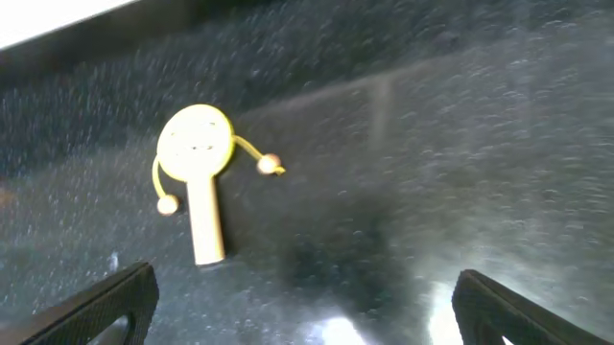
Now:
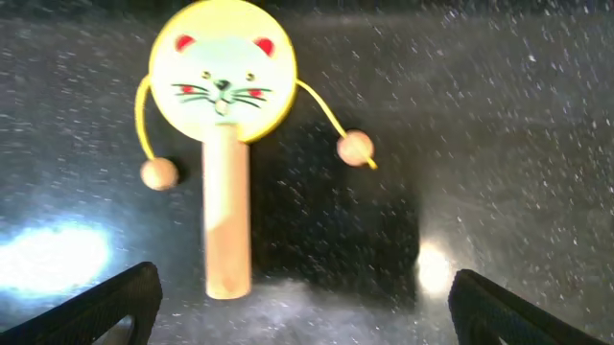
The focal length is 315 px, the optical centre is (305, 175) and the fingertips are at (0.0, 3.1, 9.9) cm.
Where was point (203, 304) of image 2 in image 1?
[202, 283]
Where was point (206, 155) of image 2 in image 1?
[188, 188]
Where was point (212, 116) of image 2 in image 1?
[189, 165]
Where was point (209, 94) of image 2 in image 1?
[186, 155]
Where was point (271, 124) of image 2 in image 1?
[223, 163]
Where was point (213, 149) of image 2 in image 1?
[191, 183]
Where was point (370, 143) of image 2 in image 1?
[276, 157]
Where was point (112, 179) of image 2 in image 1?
[145, 216]
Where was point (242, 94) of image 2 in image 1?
[203, 150]
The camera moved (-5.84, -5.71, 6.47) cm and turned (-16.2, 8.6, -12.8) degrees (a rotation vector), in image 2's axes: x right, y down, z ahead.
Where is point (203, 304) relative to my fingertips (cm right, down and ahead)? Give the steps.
Same point in image 1: (202, 283)
Lens distortion: small
Corrected for the turn = (202, 283) rotated by (16.2, -8.6, 12.8) degrees = (140, 164)
Shift in y = 164 − 304 = -140 px
Pixels from centre = 164 − 175 = -11 px
Depth = (focal length × move down − pixels from centre × move ahead) ÷ shift = (315 × (-5.71) − (-11) × 6.47) ÷ (-140) = (-1798.65 − (-71.17)) ÷ (-140) = -1727.48 ÷ (-140) = 12.3 cm
Right of the camera = (x − centre x) × depth ÷ focal length = (203 − 305) × 12.3 ÷ 315 = -4.0 cm
Down from the camera = (y − centre y) × depth ÷ focal length = (304 − 175) × 12.3 ÷ 315 = 5.0 cm
From the fingertips = (right, down, depth) − fingertips = (-4.0, 5.0, 12.3) − (0.0, 3.1, 9.9) = (-4.0, 1.9, 2.4) cm
Between the fingers? no
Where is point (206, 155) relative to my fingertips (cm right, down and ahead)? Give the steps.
Same point in image 1: (188, 188)
Lens distortion: small
Corrected for the turn = (188, 188) rotated by (16.2, -8.6, 12.8) degrees = (135, 60)
Shift in y = 60 − 155 = -95 px
Pixels from centre = 60 − 175 = -115 px
Depth = (focal length × move down − pixels from centre × move ahead) ÷ shift = (315 × (-5.71) − (-115) × 6.47) ÷ (-95) = (-1798.65 − (-744.05)) ÷ (-95) = -1054.6 ÷ (-95) = 11.1 cm
Right of the camera = (x − centre x) × depth ÷ focal length = (206 − 305) × 11.1 ÷ 315 = -3.5 cm
Down from the camera = (y − centre y) × depth ÷ focal length = (155 − 175) × 11.1 ÷ 315 = -0.7 cm
From the fingertips = (right, down, depth) − fingertips = (-3.5, -0.7, 11.1) − (0.0, 3.1, 9.9) = (-3.5, -3.8, 1.2) cm
Between the fingers? no
